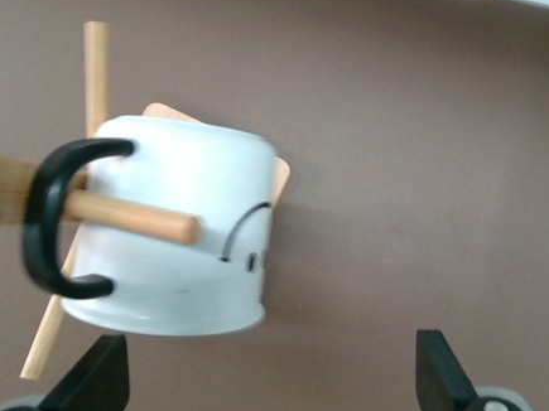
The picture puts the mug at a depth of 0.200 m.
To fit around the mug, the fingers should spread 0.106 m.
